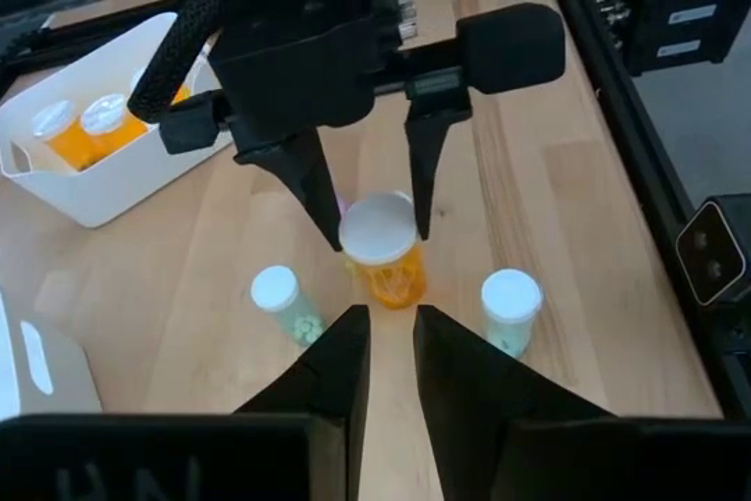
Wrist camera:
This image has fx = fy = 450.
[INFO] true width of the white cap at (x=509, y=290): 2.7 cm
